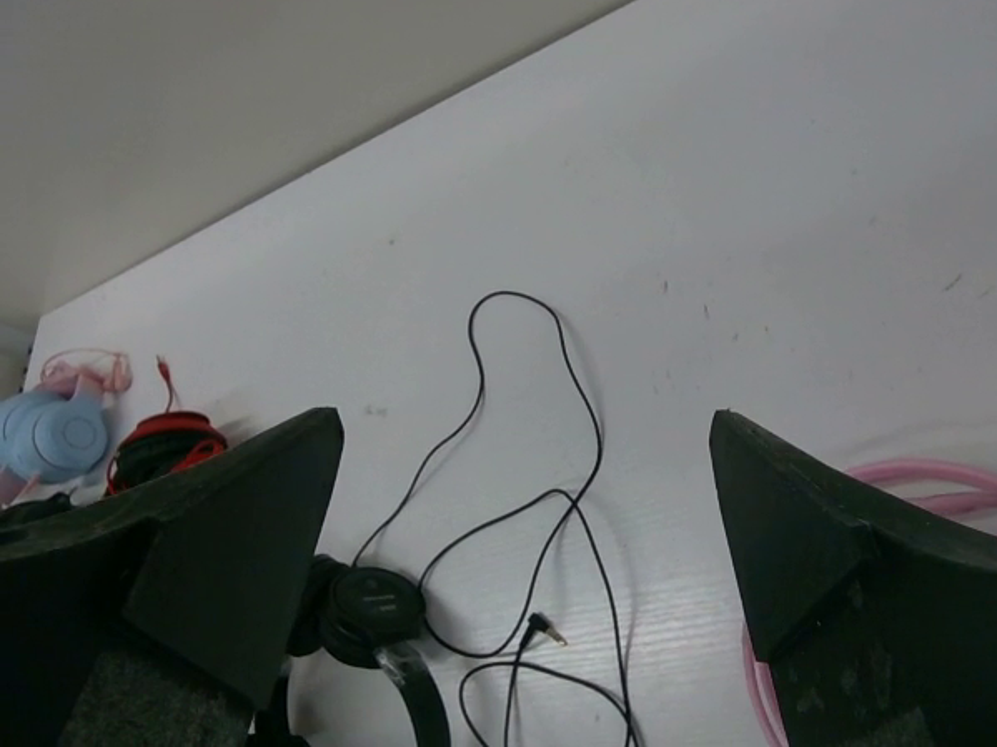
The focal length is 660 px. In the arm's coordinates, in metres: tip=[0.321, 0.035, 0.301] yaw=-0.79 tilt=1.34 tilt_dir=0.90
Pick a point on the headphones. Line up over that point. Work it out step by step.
Headphones: at (360, 614)
Spot straight below the gripper: (762, 565)
Gap right in the picture ~ -0.249 m
Gap up in the picture ~ -0.025 m
Picture right, in the arm's axes = (cos(yaw), sin(yaw)) = (cos(-0.79), sin(-0.79)) = (0.704, -0.710)
Picture up, in the arm's axes = (-sin(yaw), cos(yaw)) = (0.710, 0.704)
Move = gap right * picture right + gap up * picture up = -0.249 * (0.704, -0.710) + (-0.025) * (0.710, 0.704) = (-0.193, 0.159) m
Goal = tip + move = (0.321, 0.035) + (-0.193, 0.159) = (0.128, 0.194) m
Distance to move = sqrt((-0.193)**2 + 0.159**2) = 0.250 m
Lined up already (within 0.02 m)? 0.250 >= 0.02, so no
